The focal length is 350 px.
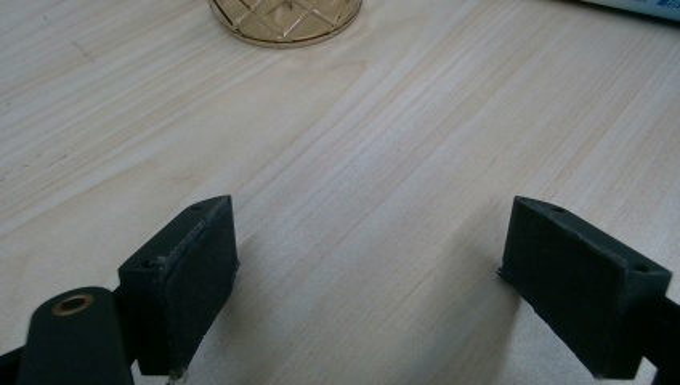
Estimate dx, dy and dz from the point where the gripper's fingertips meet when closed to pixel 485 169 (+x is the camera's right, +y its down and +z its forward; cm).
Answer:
(4.1, -1.6, 0.8)

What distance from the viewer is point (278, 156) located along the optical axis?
124 mm

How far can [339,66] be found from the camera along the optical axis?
0.14 metres

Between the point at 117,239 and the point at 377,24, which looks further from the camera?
the point at 377,24

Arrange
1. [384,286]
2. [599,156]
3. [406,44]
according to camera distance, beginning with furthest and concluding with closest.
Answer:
[406,44] > [599,156] > [384,286]

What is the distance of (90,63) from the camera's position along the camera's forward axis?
147 millimetres

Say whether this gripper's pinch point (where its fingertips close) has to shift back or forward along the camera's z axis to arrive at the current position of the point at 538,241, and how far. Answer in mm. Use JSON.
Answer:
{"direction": "back", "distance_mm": 35}

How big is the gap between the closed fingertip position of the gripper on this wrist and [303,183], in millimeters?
25

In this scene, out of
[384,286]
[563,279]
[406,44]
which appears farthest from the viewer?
[406,44]

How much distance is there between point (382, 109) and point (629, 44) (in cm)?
11.7

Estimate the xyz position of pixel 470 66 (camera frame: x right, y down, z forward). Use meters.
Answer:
(0.055, -0.053, 0.145)

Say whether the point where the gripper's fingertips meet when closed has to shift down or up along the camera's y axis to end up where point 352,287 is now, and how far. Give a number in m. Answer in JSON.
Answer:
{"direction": "down", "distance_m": 0.020}

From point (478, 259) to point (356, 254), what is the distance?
3.7cm

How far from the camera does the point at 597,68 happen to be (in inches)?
5.71

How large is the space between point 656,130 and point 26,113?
240mm

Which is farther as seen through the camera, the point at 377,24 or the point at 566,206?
the point at 377,24

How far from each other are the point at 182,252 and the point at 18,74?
14.4cm

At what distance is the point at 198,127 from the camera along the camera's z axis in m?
0.13

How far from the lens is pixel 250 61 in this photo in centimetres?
14.7

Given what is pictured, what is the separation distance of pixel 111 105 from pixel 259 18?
0.223 feet

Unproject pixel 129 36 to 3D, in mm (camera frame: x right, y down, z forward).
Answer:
(-95, -70, 155)

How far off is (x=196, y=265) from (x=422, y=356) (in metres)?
0.06

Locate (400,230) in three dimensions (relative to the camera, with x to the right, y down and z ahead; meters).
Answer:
(0.019, 0.012, 0.111)

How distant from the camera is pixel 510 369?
9.2cm

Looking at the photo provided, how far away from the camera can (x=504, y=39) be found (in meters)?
0.15

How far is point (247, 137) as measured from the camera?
12.8 cm

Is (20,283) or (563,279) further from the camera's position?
(20,283)
